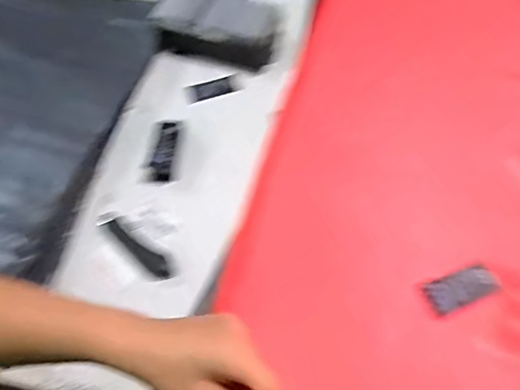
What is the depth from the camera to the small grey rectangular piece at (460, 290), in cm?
53.1
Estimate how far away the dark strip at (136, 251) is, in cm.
72.0
